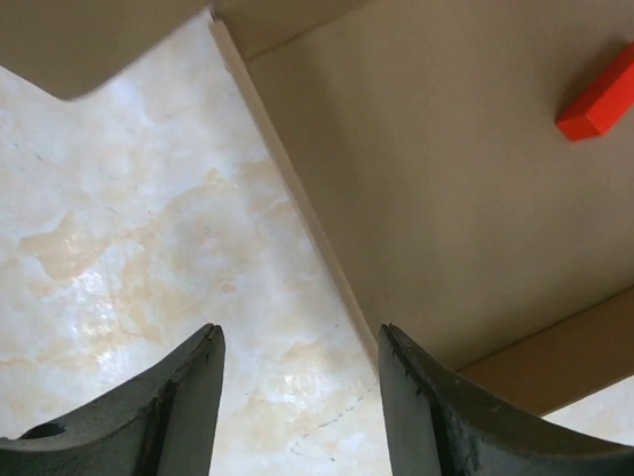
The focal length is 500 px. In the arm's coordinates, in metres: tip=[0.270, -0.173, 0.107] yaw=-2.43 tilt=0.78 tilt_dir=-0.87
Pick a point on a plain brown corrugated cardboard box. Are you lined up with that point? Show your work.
Plain brown corrugated cardboard box: at (560, 258)
Going straight down, the gripper lands at: (296, 297)
Error right in the image ~ 0.130 m
Error up in the image ~ 0.020 m
Image right, in the arm's axes = (cos(yaw), sin(yaw)) = (cos(-2.43), sin(-2.43)) = (-0.757, -0.653)
Image up, in the arm's axes = (-sin(yaw), cos(yaw)) = (0.653, -0.757)
Move = error right * image right + error up * image up = 0.130 * (-0.757, -0.653) + 0.020 * (0.653, -0.757) = (-0.085, -0.100) m
Target = tip + move = (0.270, -0.173) + (-0.085, -0.100) = (0.185, -0.273) m
Length of the move = sqrt((-0.085)**2 + (-0.100)**2) = 0.131 m
Lined up (within 0.02 m)? 0.131 >= 0.02, so no
